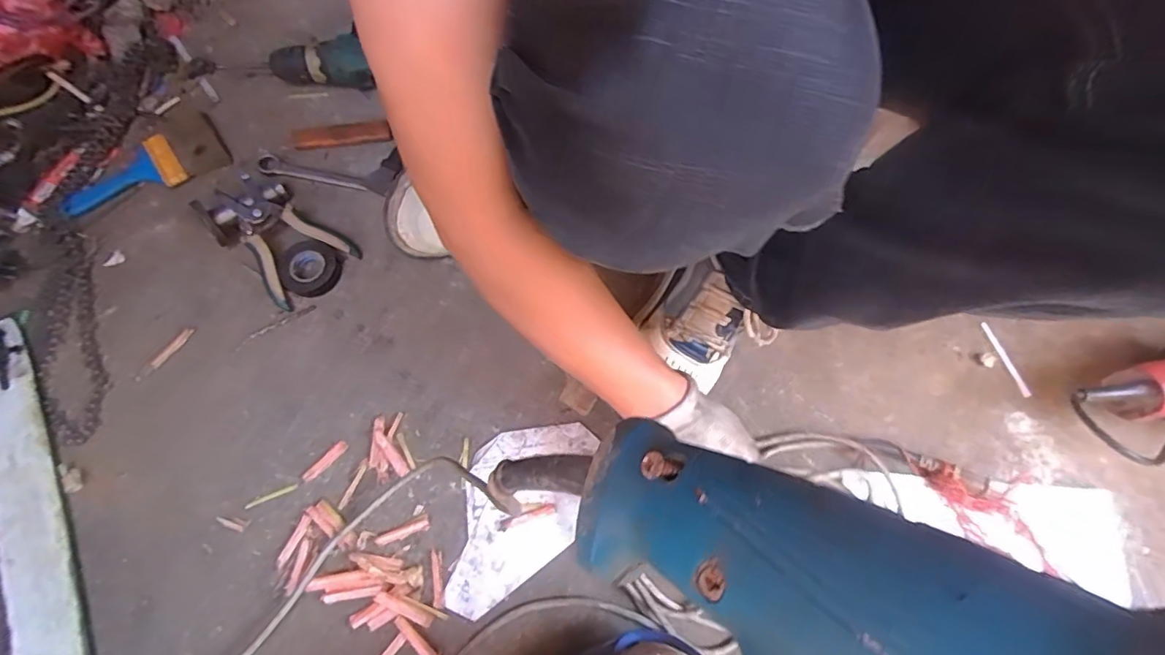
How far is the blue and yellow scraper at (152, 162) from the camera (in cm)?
62.6
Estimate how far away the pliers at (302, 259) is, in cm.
59.6
